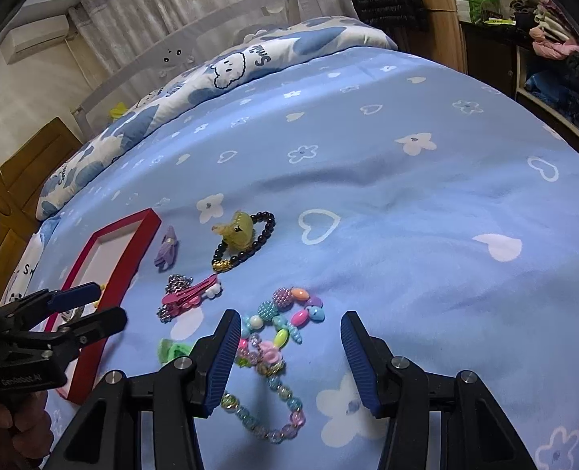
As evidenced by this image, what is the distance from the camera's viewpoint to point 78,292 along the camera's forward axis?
16.2 cm

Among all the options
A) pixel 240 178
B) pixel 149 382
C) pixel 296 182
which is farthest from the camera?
pixel 240 178

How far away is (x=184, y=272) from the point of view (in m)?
0.24

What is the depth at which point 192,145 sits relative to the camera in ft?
1.66

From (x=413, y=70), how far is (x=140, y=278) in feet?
2.06

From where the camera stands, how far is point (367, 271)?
0.16 meters

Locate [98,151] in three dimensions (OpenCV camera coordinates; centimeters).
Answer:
(-92.2, -42.6, 87.9)

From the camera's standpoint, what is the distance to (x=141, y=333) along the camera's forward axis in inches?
7.75

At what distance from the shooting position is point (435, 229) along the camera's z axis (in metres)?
0.16

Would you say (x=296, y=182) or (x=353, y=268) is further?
(x=296, y=182)

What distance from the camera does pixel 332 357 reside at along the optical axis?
125 mm

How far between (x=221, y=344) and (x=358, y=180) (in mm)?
195

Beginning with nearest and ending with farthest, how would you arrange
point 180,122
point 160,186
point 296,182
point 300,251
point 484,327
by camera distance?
point 484,327 < point 300,251 < point 296,182 < point 160,186 < point 180,122

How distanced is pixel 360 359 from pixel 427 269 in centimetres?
8.3

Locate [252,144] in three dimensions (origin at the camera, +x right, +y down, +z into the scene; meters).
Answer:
(-0.060, -0.150, 0.386)

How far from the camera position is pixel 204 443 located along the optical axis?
0.11 m

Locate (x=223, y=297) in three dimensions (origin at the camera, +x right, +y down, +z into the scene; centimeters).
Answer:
(-5.4, 5.1, 19.3)

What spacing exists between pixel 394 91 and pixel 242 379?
45.7 centimetres

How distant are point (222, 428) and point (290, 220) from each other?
7.08 inches

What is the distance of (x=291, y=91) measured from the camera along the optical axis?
532 mm

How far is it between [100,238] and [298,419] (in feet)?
1.59

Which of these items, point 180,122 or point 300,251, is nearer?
point 300,251

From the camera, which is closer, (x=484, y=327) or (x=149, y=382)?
(x=149, y=382)
